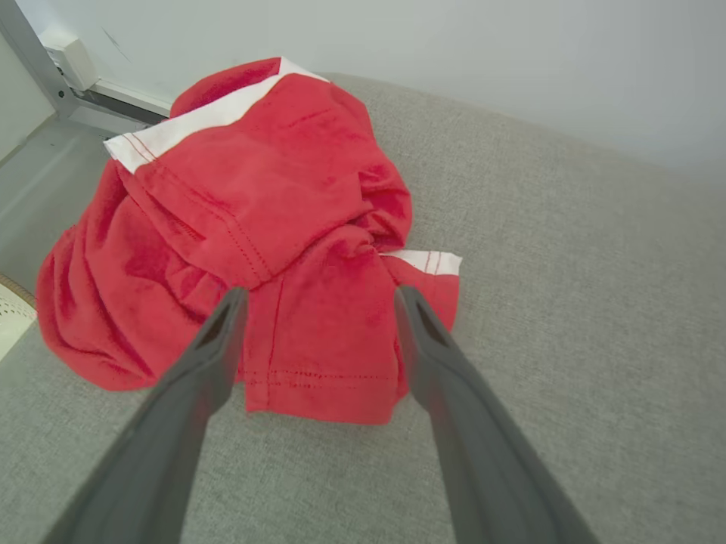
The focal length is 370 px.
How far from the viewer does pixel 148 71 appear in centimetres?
58.4

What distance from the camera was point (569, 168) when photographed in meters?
0.26

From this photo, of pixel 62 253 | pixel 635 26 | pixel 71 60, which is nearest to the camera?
pixel 62 253

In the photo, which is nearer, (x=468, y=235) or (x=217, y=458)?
(x=217, y=458)

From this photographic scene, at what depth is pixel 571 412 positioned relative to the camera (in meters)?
0.17

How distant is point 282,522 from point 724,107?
496 mm

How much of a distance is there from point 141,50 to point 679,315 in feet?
2.40

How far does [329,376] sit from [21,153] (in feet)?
2.86

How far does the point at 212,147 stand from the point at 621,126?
1.393 ft

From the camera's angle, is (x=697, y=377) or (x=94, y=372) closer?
(x=94, y=372)

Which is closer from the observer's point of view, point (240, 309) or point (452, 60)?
point (240, 309)

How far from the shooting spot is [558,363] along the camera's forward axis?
0.18 m

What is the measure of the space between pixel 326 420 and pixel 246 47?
530mm

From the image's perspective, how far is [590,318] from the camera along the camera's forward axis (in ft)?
0.64

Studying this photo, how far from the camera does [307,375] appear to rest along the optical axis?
148 mm

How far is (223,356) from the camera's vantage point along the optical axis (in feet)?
0.26

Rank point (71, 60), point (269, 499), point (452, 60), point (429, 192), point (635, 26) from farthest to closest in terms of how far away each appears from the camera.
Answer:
point (71, 60), point (452, 60), point (635, 26), point (429, 192), point (269, 499)

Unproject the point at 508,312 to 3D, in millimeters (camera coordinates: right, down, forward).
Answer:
(72, 20, 191)

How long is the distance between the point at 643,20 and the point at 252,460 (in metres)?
0.43

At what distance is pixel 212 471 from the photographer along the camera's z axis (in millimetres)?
143

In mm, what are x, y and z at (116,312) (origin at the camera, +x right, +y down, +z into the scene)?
(-113, 18, 156)

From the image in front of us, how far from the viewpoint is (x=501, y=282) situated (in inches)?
7.89

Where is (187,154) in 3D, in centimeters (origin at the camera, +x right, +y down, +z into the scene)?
(-9.1, -6.2, 18.5)
